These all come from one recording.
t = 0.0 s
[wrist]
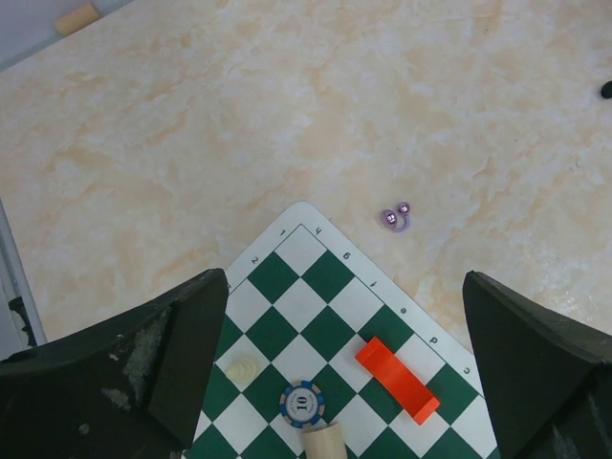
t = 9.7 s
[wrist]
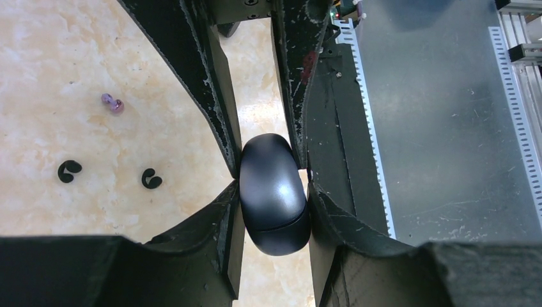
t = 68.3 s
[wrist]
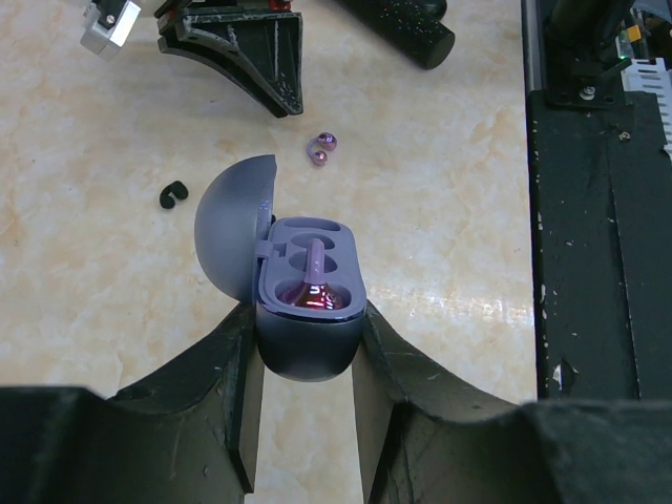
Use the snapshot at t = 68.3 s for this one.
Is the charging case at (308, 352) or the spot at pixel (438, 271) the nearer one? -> the charging case at (308, 352)
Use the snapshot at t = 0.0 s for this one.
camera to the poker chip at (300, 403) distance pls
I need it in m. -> 0.365 m
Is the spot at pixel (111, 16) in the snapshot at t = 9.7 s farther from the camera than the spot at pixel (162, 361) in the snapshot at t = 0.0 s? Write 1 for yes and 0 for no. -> 1
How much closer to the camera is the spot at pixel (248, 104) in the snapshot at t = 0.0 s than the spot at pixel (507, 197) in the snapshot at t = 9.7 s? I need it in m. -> 0.073 m
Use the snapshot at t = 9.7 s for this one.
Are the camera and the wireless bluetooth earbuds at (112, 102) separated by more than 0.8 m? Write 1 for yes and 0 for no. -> 0
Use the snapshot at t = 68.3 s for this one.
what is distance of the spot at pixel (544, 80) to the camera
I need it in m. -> 0.453 m
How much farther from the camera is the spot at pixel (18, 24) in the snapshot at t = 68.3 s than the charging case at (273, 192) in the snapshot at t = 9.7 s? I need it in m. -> 0.383 m
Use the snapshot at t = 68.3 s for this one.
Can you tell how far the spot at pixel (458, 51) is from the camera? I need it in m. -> 0.476 m
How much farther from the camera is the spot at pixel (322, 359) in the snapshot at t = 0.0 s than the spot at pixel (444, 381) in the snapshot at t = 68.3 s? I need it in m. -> 0.291 m
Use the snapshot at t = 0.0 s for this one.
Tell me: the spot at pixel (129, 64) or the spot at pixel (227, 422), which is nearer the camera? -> the spot at pixel (227, 422)
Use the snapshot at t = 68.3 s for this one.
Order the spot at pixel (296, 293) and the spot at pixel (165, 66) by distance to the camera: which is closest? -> the spot at pixel (296, 293)
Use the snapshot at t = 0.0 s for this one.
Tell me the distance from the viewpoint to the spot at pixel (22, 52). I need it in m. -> 0.546 m
